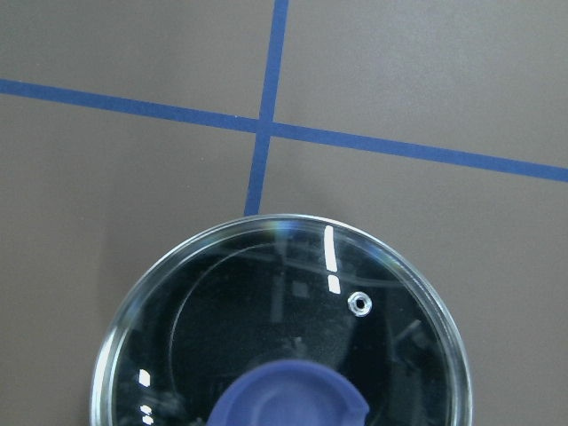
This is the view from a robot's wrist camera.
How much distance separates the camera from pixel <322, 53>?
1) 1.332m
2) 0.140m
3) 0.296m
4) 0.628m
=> 3
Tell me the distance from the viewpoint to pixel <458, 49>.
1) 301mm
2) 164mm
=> 1
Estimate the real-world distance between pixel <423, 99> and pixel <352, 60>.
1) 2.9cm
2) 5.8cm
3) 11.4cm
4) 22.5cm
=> 2
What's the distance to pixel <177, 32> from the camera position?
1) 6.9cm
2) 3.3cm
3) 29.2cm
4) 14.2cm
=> 3
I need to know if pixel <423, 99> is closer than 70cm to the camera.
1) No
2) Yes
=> 2
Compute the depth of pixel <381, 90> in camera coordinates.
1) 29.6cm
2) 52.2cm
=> 1
